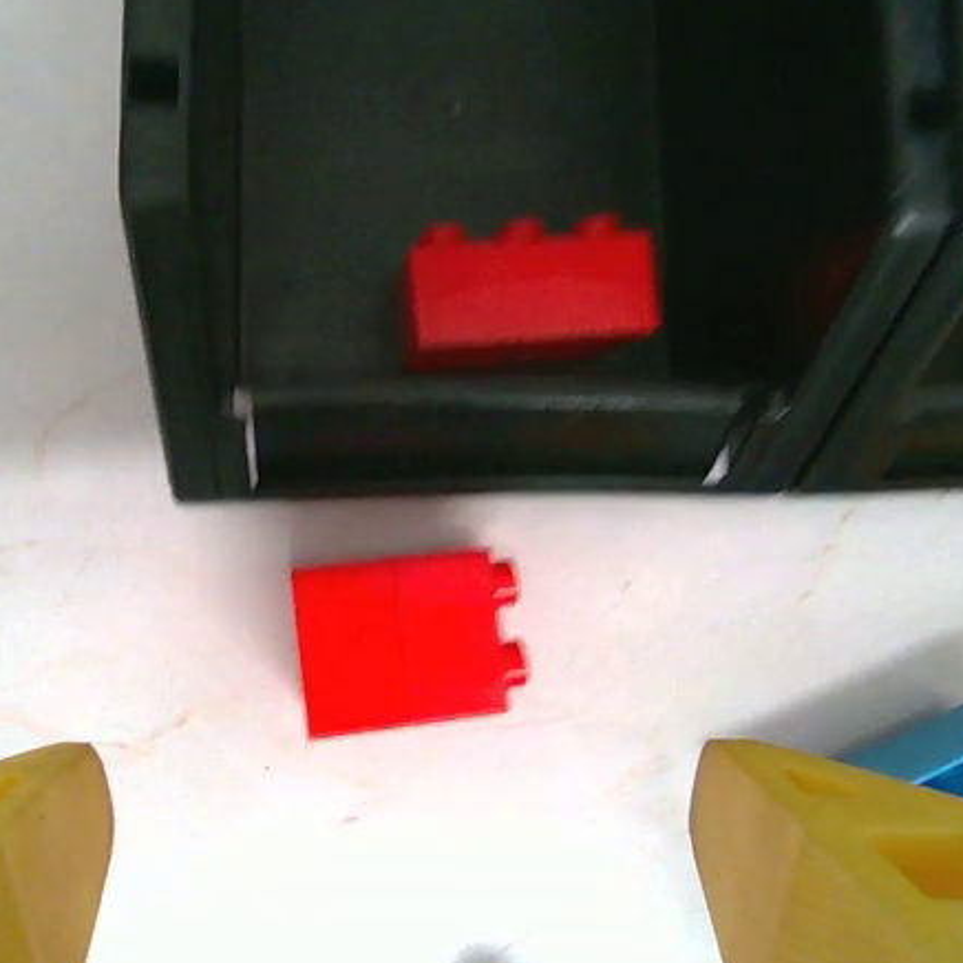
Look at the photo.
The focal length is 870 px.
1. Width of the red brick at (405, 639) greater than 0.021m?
Yes.
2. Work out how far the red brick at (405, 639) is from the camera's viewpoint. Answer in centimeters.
Approx. 16cm.
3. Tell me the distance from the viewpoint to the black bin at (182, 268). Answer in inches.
Approx. 5in.
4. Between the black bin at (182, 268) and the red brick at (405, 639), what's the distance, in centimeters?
Approx. 8cm.
